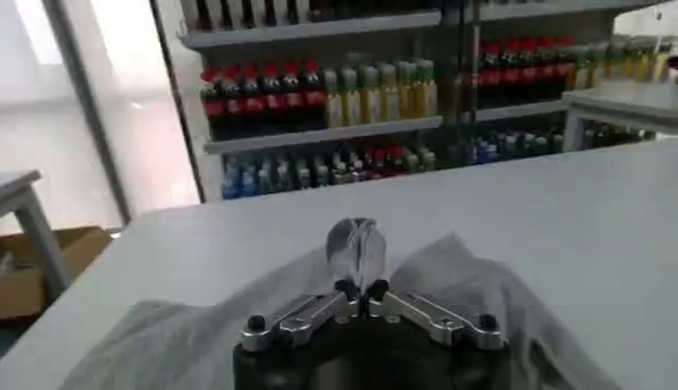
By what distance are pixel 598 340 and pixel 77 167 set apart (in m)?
2.266

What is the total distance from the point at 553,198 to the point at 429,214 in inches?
6.52

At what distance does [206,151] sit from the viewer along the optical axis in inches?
49.55

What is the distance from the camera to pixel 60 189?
1.880 m

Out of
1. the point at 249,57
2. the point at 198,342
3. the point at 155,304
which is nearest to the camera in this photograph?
the point at 198,342

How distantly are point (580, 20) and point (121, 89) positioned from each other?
2237 mm

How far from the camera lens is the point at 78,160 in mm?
1834

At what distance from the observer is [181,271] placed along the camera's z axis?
370 millimetres

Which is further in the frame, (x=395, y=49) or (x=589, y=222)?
(x=395, y=49)

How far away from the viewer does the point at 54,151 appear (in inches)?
71.09

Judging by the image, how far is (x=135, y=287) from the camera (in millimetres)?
351

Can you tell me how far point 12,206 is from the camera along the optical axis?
32.40 inches

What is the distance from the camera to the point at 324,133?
1.268 m

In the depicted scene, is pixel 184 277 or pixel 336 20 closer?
pixel 184 277

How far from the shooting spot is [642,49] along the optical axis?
137.0cm

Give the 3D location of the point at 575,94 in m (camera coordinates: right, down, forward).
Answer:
(0.782, -0.346, 1.149)

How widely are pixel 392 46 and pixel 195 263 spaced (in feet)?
4.756

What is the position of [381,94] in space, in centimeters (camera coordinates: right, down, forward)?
(15.4, -38.4, 128.6)

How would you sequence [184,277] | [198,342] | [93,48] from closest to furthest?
[198,342] < [184,277] < [93,48]

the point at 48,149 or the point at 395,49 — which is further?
the point at 48,149

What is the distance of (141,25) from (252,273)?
178.7cm

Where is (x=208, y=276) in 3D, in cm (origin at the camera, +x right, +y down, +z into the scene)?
(-13.5, 7.8, 35.7)

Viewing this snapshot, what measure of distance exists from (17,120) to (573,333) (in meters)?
2.372
